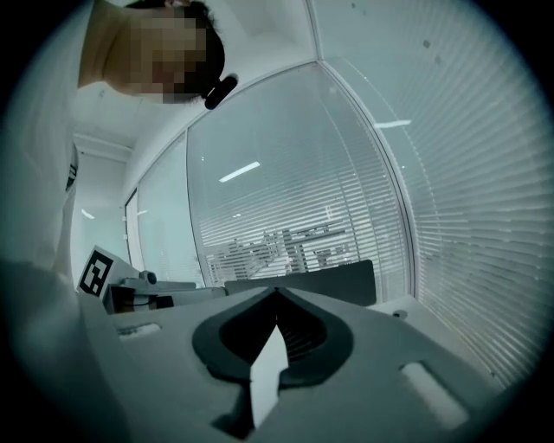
How far from the camera would you say point 387,189 is?
a: 0.105 m
b: 0.488 m
c: 0.049 m
d: 0.227 m
b
Order point 312,157 and point 172,141 by distance to the camera: which is closest?
a: point 312,157
b: point 172,141
a
Give me the depth of point 259,227.
a: 0.405 m
b: 0.683 m
b
Figure out whether point 237,212 or point 355,230 is nearer the camera.
a: point 237,212
b: point 355,230
b
Find the distance between point 221,115 and the camera.
a: 0.465 m
b: 0.793 m
c: 1.354 m
b
For the log: distance between point 237,212 and point 312,157?
a: 0.496 m
b: 0.292 m
a
